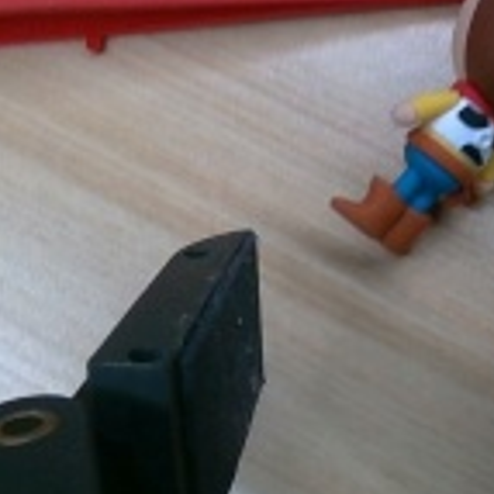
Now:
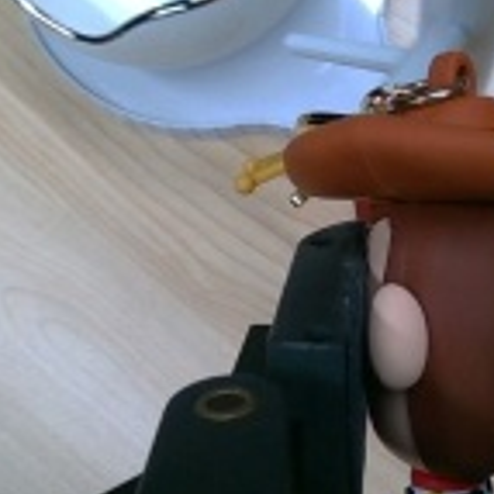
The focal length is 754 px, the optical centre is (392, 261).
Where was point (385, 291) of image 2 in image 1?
moved
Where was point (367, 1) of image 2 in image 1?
out of view
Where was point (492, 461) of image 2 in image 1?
on the gripper
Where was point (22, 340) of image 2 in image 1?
out of view
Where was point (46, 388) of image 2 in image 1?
out of view
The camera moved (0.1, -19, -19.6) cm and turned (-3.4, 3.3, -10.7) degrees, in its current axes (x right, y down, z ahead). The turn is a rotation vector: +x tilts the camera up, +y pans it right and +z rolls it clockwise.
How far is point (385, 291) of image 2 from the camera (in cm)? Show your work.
Same point in image 1: it moved, so can't triangulate
Depth by eye ≈ 9.2 cm
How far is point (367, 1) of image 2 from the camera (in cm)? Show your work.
Same point in image 1: out of view, so can't triangulate
Depth by eye ≈ 33.1 cm
